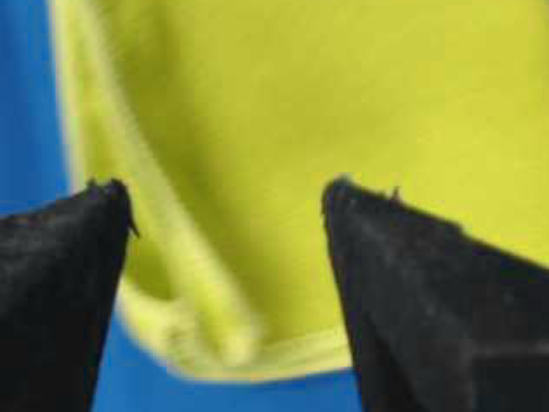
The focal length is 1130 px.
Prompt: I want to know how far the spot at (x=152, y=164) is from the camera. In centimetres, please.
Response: 31.4

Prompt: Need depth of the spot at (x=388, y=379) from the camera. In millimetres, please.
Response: 130

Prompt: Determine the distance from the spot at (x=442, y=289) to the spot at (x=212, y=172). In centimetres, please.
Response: 21.9

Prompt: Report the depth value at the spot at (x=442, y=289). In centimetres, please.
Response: 10.7

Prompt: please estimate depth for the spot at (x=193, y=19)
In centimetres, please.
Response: 33.2

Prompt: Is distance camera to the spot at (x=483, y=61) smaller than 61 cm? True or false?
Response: true

